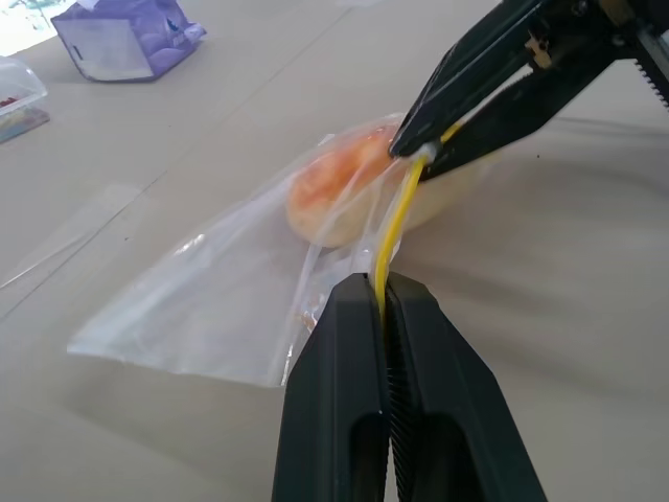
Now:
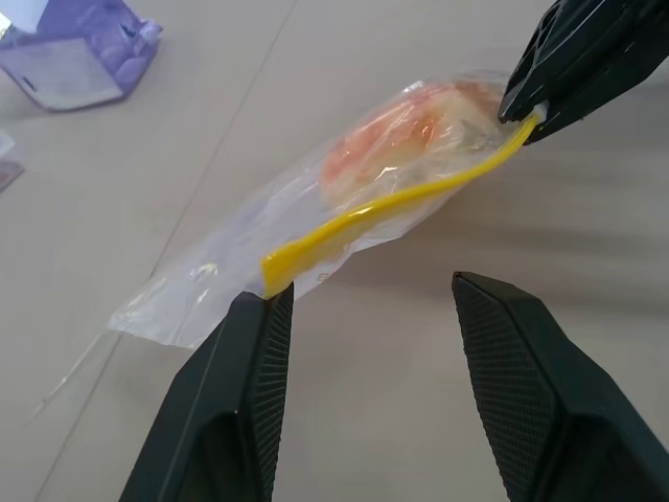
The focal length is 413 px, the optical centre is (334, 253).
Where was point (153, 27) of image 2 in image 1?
[198, 29]
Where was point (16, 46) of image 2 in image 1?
[73, 18]
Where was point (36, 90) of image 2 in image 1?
[81, 59]
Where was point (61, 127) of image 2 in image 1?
[93, 93]
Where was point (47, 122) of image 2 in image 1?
[84, 88]
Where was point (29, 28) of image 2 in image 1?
[89, 6]
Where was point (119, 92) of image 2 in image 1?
[151, 73]
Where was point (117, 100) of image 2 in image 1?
[149, 80]
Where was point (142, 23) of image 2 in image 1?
[189, 24]
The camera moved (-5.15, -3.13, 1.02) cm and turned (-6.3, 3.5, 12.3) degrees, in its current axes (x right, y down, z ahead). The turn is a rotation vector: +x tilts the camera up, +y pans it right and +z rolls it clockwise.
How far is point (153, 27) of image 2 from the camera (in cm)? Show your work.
In image 1: (198, 29)
Lens distortion: small
Without the rotation = (198, 29) rotated by (6.3, -3.5, -12.3) degrees = (105, 1)
Shift in x = 105 − 153 = -48 px
Pixels from centre = 105 − 334 = -229 px
Depth = (focal length × move right − pixels from centre × move ahead) / shift = (413 × (-5.15) − (-229) × 1.02) / (-48) = (-2126.95 − (-233.58)) / (-48) = -1893.37 / (-48) = 39.4 cm
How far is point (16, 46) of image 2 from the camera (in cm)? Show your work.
In image 1: (73, 18)
Lens distortion: small
Without the rotation = (73, 18) rotated by (6.3, -3.5, -12.3) degrees = (-38, 14)
Shift in x = -38 − 16 = -54 px
Pixels from centre = -38 − 334 = -372 px
Depth = (focal length × move right − pixels from centre × move ahead) / shift = (413 × (-5.15) − (-372) × 1.02) / (-54) = (-2126.95 − (-379.44)) / (-54) = -1747.51 / (-54) = 32.4 cm
